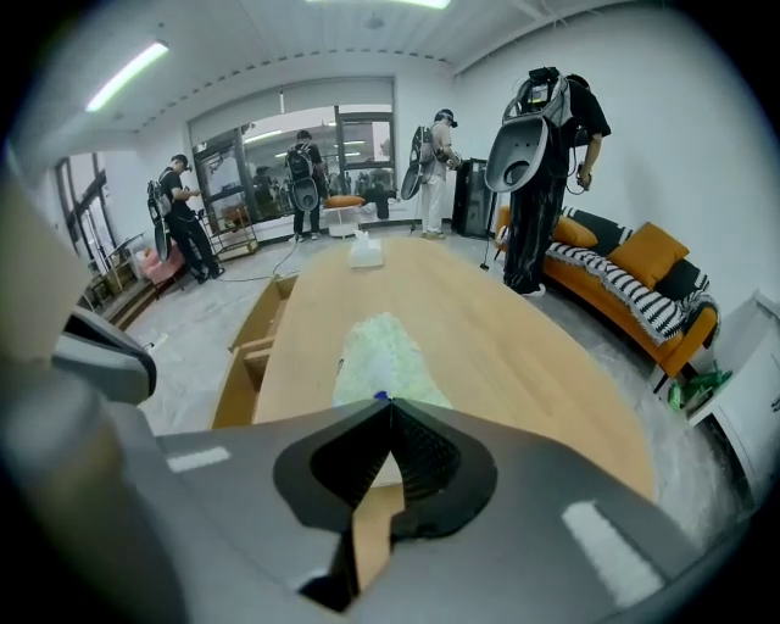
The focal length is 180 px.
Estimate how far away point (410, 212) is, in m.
2.928
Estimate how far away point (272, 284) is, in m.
0.560
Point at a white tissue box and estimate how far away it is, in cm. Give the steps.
Pixel: (365, 254)
Opposite edges: (350, 249), (382, 249)
Size in the image = 382 - 350 = 32 px
True size ~ 8.4 cm
Depth = focal length * true size / size in the image = 180 * 8.4 / 32 = 47.2 cm
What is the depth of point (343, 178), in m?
2.605
